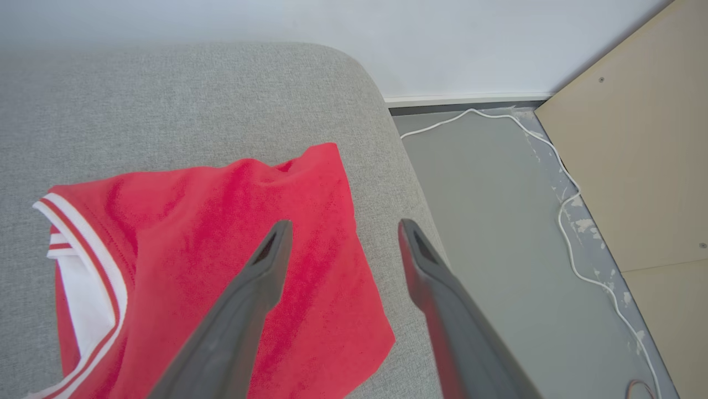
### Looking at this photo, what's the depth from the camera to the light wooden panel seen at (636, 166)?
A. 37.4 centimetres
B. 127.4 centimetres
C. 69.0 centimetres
C

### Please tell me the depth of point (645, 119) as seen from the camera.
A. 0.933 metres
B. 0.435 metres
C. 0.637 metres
C

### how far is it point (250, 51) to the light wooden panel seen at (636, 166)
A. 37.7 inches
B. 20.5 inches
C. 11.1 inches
A

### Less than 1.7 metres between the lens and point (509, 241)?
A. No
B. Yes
B

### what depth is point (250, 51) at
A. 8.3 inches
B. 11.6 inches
B

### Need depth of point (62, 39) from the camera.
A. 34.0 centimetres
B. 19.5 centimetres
A

